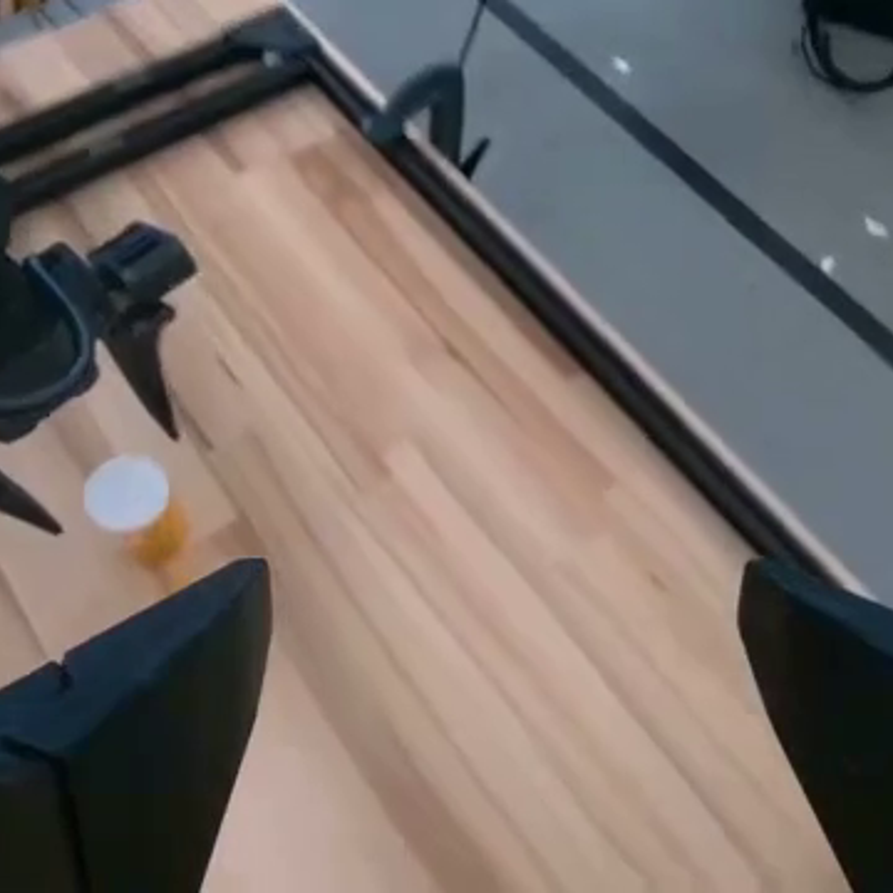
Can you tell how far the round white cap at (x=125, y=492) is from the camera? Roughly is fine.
Maybe 441 mm.
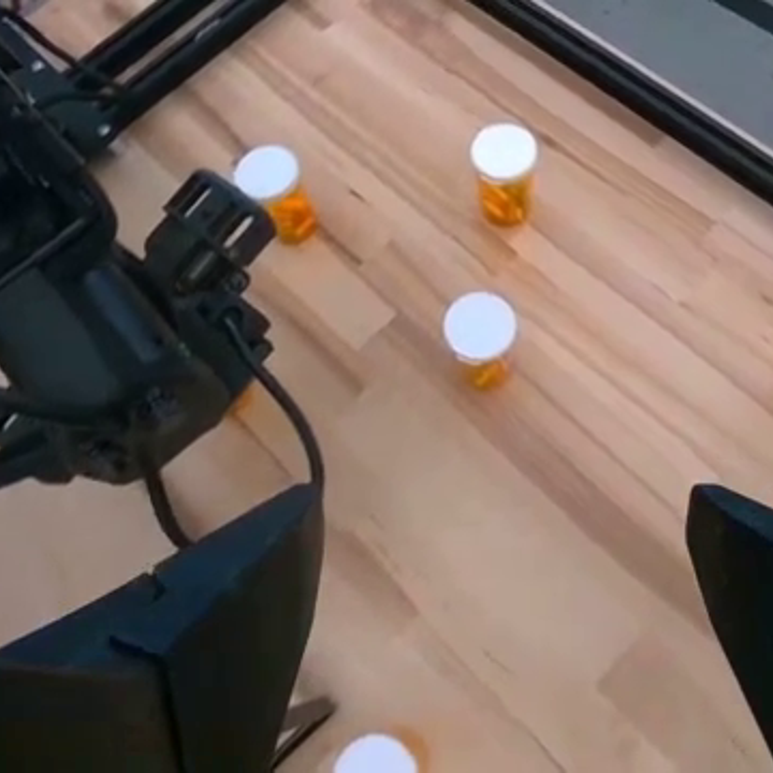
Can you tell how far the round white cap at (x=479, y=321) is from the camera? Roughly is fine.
Maybe 435 mm.
